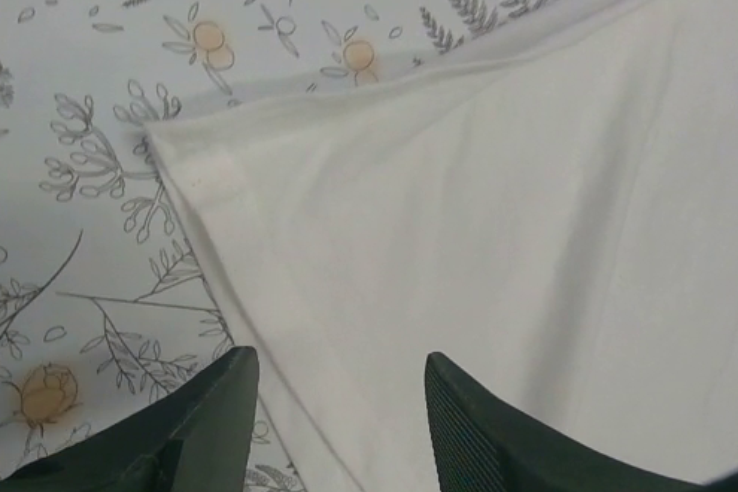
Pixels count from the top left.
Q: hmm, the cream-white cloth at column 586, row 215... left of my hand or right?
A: Right!
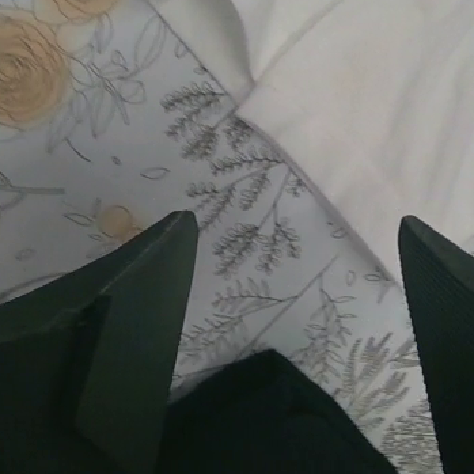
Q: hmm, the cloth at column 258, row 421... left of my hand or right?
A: Left!
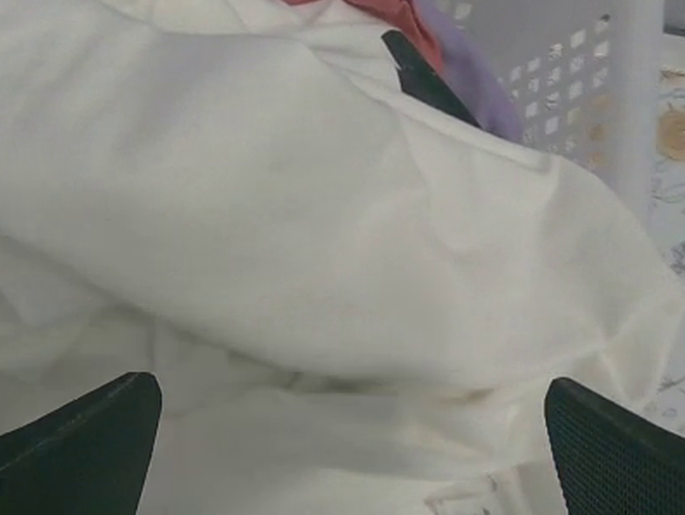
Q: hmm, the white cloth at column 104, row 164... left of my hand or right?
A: Left!
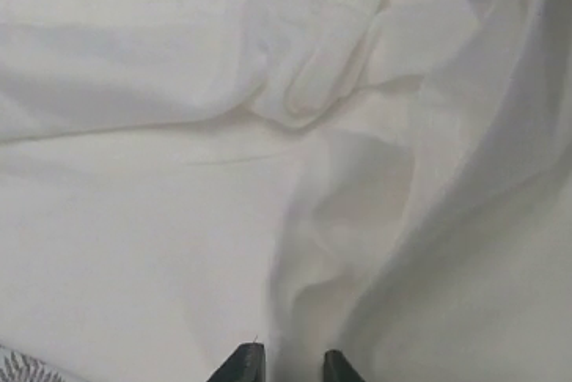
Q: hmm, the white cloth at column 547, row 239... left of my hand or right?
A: Right!
